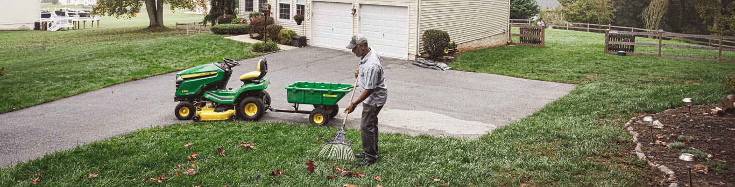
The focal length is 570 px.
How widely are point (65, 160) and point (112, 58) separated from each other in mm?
12634

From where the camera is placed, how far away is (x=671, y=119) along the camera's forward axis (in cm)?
880

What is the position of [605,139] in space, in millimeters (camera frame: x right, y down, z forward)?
(3260, 634, 7844)

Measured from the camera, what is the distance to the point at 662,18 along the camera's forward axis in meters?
47.7

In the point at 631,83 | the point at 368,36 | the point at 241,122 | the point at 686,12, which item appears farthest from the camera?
the point at 686,12

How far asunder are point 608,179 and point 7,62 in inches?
813

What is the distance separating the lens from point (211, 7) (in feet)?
102

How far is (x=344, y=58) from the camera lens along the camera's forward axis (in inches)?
766

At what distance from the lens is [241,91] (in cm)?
985

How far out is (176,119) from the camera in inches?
405

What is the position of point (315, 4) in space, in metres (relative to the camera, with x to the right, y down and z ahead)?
(-2.05, -3.49, 22.36)

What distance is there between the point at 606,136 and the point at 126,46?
62.1 feet

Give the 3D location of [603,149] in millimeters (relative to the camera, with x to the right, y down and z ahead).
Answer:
(3055, 716, 7402)

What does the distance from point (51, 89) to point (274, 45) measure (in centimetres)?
825

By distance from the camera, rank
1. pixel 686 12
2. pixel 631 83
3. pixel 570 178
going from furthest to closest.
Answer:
1. pixel 686 12
2. pixel 631 83
3. pixel 570 178

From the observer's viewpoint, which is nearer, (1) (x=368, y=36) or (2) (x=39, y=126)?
(2) (x=39, y=126)

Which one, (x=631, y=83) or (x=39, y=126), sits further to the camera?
(x=631, y=83)

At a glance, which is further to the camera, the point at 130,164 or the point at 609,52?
the point at 609,52

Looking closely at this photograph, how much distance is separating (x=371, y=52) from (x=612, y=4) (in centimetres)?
4852

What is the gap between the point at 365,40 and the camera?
6.88m

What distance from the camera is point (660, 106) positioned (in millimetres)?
9992

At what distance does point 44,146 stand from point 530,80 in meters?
11.9

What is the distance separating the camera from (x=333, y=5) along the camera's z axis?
21.8 metres
